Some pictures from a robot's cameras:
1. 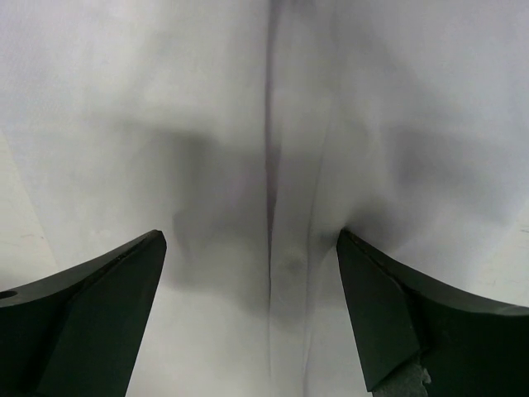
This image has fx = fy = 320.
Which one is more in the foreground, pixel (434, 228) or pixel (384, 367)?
Pixel (384, 367).
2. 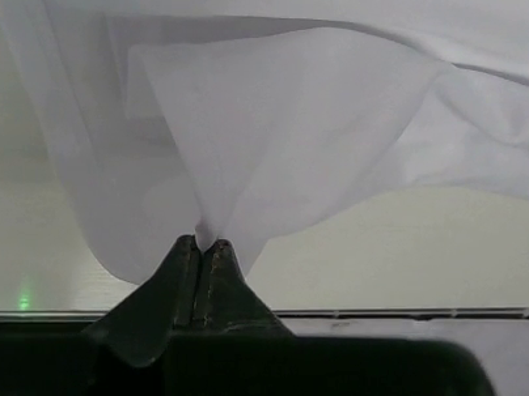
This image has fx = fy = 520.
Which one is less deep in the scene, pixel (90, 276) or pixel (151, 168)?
Pixel (151, 168).
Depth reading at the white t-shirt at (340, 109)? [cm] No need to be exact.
Approximately 23 cm.
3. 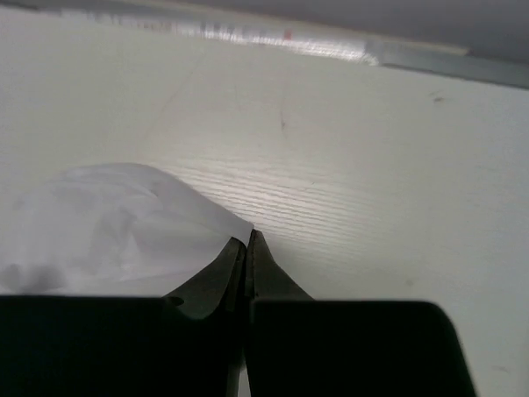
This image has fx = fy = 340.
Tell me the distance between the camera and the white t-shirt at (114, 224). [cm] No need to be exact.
Approximately 26 cm.
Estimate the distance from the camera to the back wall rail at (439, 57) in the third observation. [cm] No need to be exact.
Approximately 29 cm.
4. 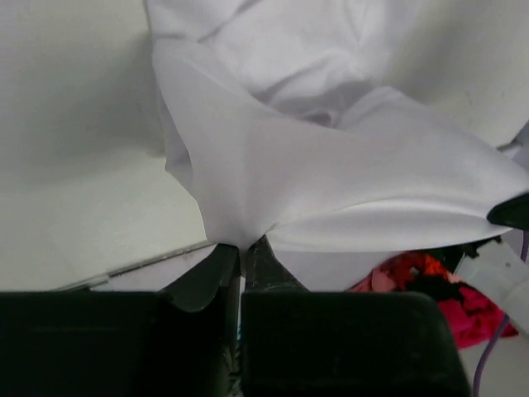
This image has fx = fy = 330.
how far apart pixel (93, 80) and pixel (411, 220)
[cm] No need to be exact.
Approximately 23 cm.
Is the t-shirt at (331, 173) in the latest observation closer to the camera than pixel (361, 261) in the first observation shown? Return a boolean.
False
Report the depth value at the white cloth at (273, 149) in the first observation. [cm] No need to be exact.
Approximately 13 cm.
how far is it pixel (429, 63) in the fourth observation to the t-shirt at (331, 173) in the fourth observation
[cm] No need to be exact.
Approximately 27 cm.
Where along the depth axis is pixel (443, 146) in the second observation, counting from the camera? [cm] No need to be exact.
Approximately 25 cm.
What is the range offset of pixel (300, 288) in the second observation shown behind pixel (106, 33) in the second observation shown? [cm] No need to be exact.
Approximately 16 cm.
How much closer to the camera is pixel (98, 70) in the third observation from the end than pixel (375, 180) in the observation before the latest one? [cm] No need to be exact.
8 cm.
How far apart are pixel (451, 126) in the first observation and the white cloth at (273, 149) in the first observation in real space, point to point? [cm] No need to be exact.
Approximately 6 cm.
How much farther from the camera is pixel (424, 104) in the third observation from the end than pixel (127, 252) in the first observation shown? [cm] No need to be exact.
12 cm.
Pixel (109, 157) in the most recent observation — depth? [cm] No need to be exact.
Approximately 26 cm.
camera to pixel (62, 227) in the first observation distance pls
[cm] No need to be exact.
Approximately 17 cm.
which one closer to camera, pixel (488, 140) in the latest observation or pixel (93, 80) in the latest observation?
Pixel (93, 80) in the latest observation.
